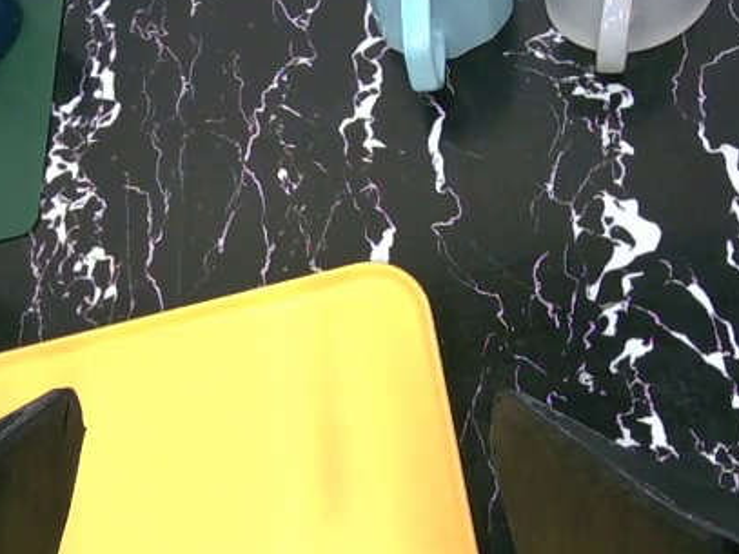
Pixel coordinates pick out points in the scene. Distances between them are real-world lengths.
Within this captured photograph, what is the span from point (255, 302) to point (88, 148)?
18.5 cm

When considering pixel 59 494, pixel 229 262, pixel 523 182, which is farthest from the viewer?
pixel 229 262

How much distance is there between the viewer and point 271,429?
0.373m

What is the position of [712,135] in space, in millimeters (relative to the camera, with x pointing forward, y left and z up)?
(378, -170, 70)

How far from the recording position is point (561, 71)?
41.1cm

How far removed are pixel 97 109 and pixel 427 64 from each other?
0.247 metres

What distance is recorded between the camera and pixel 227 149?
45.0 centimetres

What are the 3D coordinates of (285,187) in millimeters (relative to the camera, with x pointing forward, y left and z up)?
(429, 51, 53)

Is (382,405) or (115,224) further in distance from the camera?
(115,224)

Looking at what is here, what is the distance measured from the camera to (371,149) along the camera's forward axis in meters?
0.423

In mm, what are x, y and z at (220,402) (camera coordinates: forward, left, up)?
(385, 83, -69)

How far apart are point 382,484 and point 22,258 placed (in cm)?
29.0

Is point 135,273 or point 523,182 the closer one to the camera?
point 523,182

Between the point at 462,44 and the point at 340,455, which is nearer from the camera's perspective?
the point at 340,455

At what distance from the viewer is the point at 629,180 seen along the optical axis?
14.94 inches

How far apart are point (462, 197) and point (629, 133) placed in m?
0.090

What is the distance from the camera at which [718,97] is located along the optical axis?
38.4 centimetres

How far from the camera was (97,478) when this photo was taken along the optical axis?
0.387 m

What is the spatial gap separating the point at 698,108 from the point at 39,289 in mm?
400

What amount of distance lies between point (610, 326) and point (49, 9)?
468mm

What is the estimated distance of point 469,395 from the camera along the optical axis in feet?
1.178

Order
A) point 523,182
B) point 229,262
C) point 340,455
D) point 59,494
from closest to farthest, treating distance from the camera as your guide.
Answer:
point 59,494, point 340,455, point 523,182, point 229,262

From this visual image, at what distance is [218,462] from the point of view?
1.225 feet
